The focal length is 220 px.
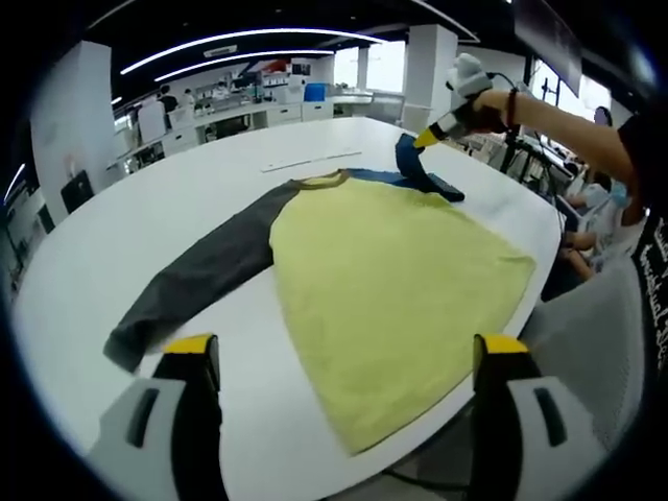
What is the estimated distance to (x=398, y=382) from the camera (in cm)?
17.0

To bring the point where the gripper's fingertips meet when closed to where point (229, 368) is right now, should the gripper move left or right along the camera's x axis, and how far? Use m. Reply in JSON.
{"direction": "left", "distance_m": 0.110}

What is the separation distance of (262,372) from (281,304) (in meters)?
0.081

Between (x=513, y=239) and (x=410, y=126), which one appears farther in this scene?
(x=410, y=126)

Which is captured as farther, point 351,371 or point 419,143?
point 419,143

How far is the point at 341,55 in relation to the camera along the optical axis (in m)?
4.938

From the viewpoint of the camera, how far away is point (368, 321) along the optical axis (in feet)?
0.719

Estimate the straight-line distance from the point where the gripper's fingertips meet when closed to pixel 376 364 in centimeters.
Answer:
9.2

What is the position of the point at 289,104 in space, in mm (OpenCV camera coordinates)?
(-601, -1557, 2033)

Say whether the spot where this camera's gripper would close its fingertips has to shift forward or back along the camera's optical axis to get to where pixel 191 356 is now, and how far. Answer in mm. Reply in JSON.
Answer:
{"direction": "back", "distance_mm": 50}

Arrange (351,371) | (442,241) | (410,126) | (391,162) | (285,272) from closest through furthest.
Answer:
(351,371) < (285,272) < (442,241) < (391,162) < (410,126)

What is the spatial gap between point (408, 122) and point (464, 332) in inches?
175.87

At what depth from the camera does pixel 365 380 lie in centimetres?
17.2

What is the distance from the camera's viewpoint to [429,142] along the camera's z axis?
1.075 ft

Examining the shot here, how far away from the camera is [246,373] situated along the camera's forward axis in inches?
6.69

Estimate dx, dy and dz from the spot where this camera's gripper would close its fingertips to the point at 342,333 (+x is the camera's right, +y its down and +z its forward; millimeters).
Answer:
(2, 38, 84)

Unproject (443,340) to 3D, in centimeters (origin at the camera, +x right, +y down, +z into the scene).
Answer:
(10.4, 10.0, 20.0)

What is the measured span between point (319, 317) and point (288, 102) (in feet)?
8.599

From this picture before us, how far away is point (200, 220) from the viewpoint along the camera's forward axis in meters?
0.351

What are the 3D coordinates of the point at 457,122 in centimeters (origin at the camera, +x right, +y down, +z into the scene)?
(18.0, -19.4, 27.5)

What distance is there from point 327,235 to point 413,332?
0.180 m

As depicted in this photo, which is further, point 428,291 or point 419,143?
point 419,143

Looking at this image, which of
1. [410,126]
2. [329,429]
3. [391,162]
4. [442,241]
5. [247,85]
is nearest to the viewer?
[329,429]

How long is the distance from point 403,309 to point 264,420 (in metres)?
0.183

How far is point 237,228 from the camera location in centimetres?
33.0

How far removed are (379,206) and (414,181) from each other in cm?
11.6

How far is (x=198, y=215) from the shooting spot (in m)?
0.362
